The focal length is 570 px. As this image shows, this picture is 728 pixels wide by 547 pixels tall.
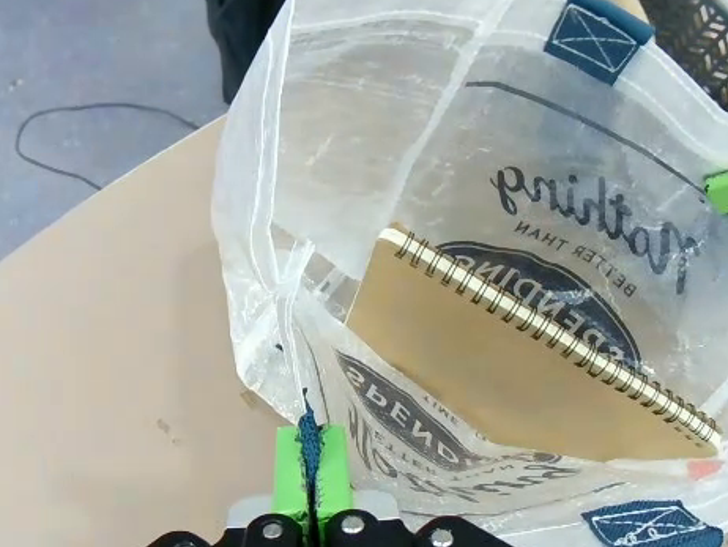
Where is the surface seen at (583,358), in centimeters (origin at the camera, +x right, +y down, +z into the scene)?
(9.9, 3.7, 24.1)

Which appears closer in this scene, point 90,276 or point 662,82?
point 662,82

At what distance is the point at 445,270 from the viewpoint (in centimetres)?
24.7

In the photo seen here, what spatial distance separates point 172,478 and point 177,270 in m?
0.14

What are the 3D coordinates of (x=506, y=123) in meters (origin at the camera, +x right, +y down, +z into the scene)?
(0.070, -0.074, 0.269)

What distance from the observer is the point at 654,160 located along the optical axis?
26.3cm

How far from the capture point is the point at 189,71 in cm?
153.9

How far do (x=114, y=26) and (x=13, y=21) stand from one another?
1.277 feet

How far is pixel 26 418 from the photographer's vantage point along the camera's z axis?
332mm

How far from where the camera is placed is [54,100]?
144.1 cm

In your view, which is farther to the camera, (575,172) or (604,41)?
(575,172)

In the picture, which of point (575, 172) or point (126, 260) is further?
point (126, 260)

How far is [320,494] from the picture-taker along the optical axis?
0.12 meters

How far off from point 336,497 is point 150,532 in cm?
27.4

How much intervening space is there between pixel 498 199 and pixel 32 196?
4.636 ft

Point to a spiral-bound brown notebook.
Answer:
[530,353]

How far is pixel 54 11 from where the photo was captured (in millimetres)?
1558

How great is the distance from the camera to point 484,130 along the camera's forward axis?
27.2cm
